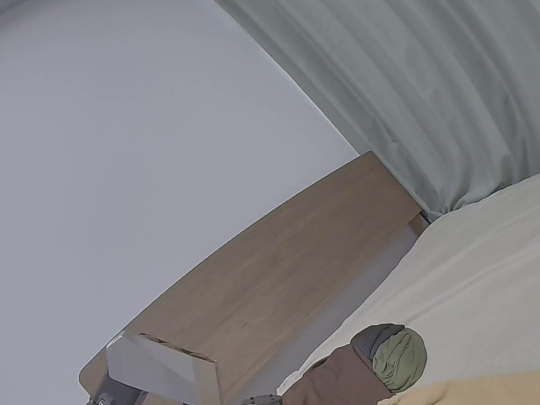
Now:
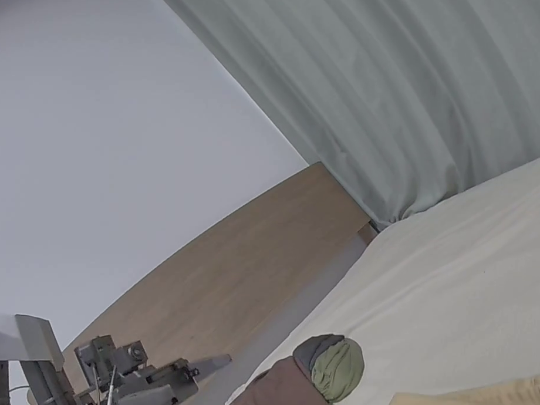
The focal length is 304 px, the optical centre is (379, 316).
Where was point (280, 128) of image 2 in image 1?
[330, 118]
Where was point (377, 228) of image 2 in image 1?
[428, 218]
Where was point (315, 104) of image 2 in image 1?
[366, 94]
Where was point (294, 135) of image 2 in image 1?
[344, 125]
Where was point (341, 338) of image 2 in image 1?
[402, 328]
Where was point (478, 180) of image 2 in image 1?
[533, 171]
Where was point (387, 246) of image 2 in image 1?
[439, 238]
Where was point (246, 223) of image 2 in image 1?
[299, 212]
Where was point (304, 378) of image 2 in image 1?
[365, 367]
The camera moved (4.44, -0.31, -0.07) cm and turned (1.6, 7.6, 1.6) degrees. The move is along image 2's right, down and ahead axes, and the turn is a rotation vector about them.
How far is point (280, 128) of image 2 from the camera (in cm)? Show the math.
In image 1: (330, 118)
Lens distortion: too large to triangulate
Depth ≈ 131.3 cm
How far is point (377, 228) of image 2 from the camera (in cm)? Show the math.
In image 1: (428, 218)
Lens distortion: small
Corrected for the turn = (428, 218) rotated by (-1.6, -7.6, -1.6) degrees = (384, 228)
Disparity in x = 384 − 377 = 7 px, too small to triangulate
Depth ≈ 150.0 cm
